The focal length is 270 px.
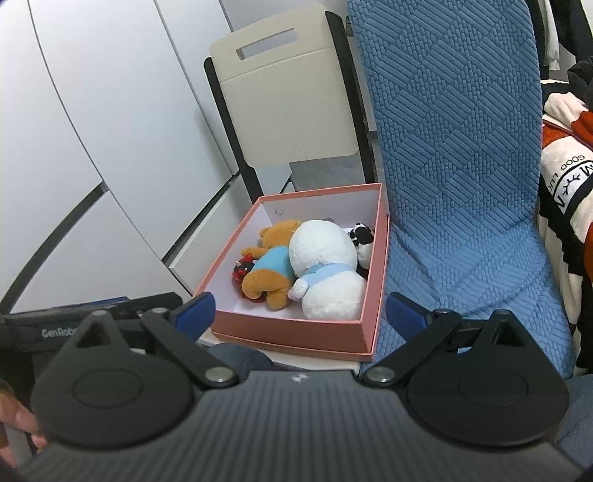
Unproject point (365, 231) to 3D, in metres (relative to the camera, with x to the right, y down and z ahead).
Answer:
(0.117, 0.008, 0.479)

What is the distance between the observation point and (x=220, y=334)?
465mm

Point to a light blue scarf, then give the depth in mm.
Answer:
(326, 267), 418 mm

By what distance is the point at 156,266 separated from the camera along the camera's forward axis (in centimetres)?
54.6

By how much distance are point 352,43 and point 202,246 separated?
575 mm

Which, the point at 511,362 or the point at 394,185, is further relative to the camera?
the point at 394,185

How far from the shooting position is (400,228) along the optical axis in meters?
0.562

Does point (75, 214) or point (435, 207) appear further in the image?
point (435, 207)

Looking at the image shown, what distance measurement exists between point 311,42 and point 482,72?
12.55 inches

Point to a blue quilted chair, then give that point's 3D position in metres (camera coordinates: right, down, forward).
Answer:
(463, 167), at (0.314, -0.114, 0.454)

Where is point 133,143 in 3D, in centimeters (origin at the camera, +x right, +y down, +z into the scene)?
(-35.1, -17.5, 48.7)

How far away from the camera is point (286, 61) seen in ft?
1.565

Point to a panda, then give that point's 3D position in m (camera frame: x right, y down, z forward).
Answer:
(361, 239), at (0.109, 0.023, 0.478)

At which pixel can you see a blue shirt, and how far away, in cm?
(271, 267), 48.2 cm

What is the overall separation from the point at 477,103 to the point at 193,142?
64.2 cm

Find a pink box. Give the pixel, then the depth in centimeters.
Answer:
(297,334), 36.9 centimeters

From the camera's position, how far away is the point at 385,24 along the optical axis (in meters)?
0.359

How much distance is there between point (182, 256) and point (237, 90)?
15.80 inches

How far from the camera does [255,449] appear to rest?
35 millimetres

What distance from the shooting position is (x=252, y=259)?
53.8 centimetres

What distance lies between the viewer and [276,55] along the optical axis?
1.569ft

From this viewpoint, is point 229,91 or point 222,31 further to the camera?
point 222,31
